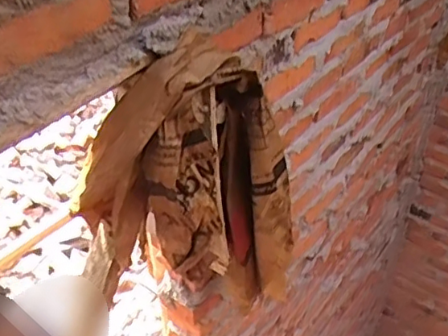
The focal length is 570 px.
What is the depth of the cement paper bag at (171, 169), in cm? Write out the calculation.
Opposite edges: (193, 30), (193, 291)
Actual size ≈ 30.9 cm
Apparent size = 291 - 30 = 261 px
Depth = focal length · actual size / apparent size = 570 · 30.9 / 261 = 67.5 cm
